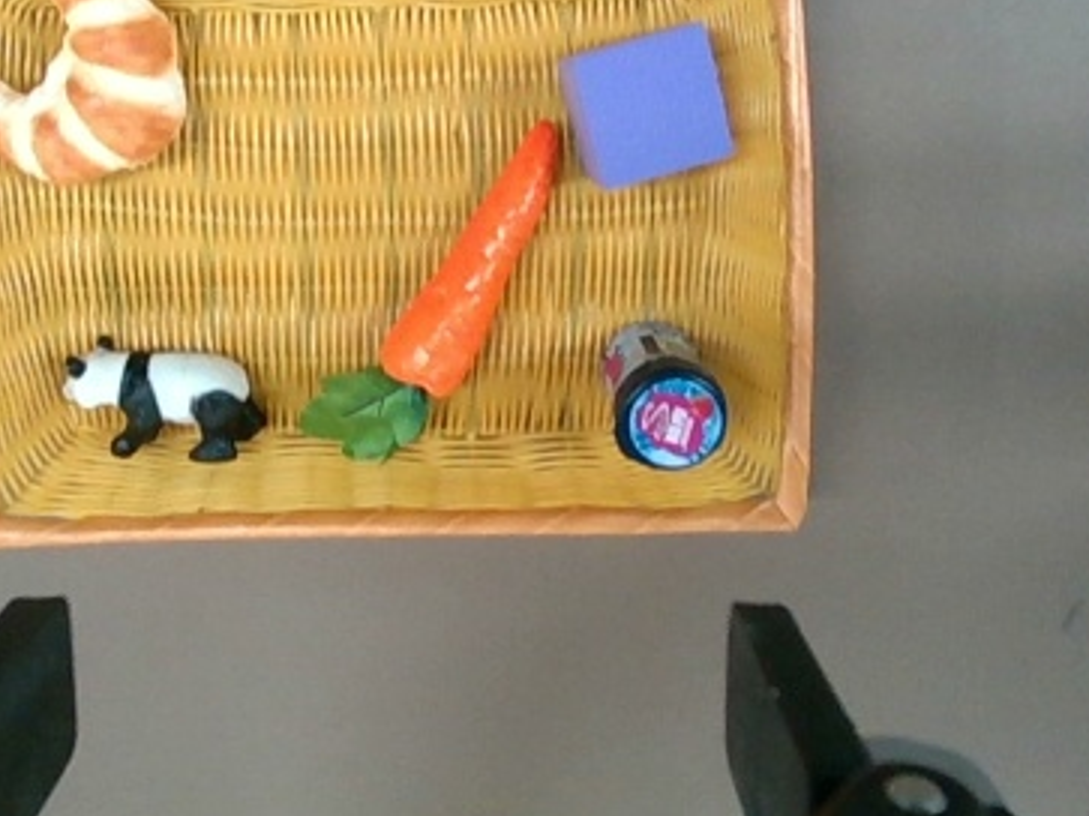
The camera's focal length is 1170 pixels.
Q: What's the minimum gripper opening that fits around the small jar?
[A] 1.8 inches
[B] 1.1 inches
A: [A]
Q: What's the length of the vector from the panda at (157,388) to the basket at (373,58)?
[A] 2.0 inches
[B] 7.5 inches
[C] 3.8 inches
A: [B]
Q: How far into the scene is the basket, counting from the camera?
[A] 43.1 inches
[B] 22.3 inches
[C] 83.4 inches
[D] 11.5 inches
A: [B]
Q: How far does the camera sit from the small jar?
[A] 33.8 inches
[B] 19.8 inches
[C] 11.6 inches
[D] 57.6 inches
A: [B]
Q: Guess how far the panda is from the lens.
[A] 40.4 inches
[B] 21.9 inches
A: [B]
